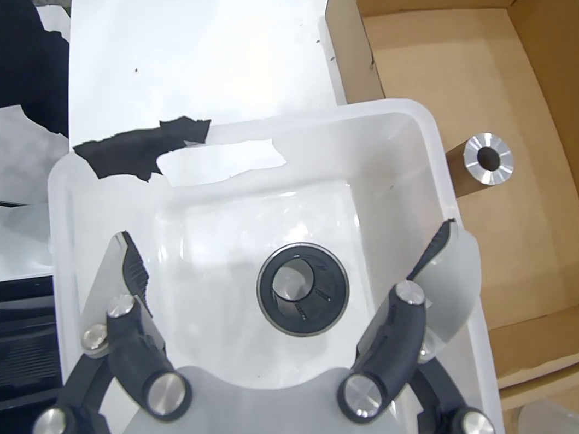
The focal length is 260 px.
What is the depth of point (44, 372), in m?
0.479
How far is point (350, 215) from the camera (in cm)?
21.8
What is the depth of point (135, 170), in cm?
14.7
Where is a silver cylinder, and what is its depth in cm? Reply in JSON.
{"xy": [480, 162], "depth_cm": 18.0}
